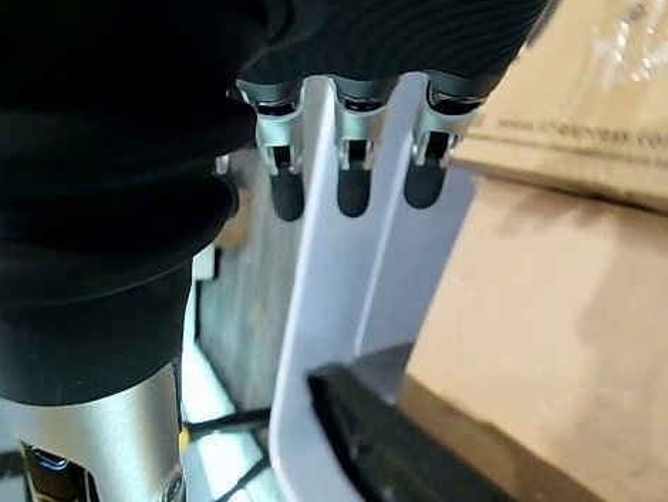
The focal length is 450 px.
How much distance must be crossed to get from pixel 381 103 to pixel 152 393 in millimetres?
109

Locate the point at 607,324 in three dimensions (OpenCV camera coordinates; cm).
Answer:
(15.2, 4.1, 25.0)

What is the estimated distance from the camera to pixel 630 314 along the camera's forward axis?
0.792ft

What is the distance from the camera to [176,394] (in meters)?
0.084

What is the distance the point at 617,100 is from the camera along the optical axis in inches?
10.28

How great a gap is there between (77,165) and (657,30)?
0.971 ft

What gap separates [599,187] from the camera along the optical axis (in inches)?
10.46

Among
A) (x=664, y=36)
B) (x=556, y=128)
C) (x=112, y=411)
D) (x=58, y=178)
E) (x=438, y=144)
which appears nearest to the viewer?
(x=58, y=178)

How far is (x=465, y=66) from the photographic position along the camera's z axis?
0.096 meters

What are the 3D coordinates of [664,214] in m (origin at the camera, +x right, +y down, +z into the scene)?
(0.170, -0.019, 0.236)

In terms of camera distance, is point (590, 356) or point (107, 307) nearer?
point (107, 307)

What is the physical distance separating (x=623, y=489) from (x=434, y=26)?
0.260 m

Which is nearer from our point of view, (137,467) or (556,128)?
(137,467)

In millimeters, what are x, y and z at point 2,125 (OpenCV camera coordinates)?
(-33, -12, 45)

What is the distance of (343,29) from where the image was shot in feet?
0.264

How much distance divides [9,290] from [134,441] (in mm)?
35

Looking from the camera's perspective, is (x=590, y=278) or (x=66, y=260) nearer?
(x=66, y=260)

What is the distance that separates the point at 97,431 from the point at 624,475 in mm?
266

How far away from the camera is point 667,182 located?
0.236 m

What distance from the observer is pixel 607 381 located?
0.803ft

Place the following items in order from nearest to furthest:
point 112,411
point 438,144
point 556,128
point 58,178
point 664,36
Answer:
point 58,178
point 112,411
point 438,144
point 664,36
point 556,128

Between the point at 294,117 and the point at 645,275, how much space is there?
20.7 centimetres

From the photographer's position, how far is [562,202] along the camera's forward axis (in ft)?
0.928
